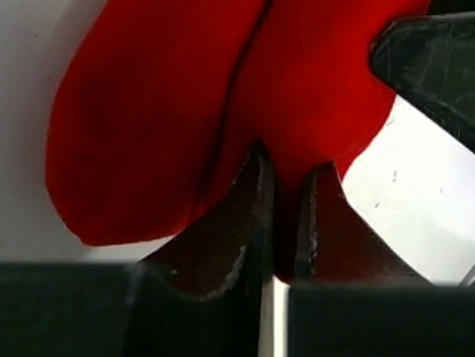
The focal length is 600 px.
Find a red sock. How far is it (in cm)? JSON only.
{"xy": [138, 104], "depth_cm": 12.2}
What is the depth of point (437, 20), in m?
0.123
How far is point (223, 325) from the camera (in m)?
0.048
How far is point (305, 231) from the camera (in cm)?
9.3
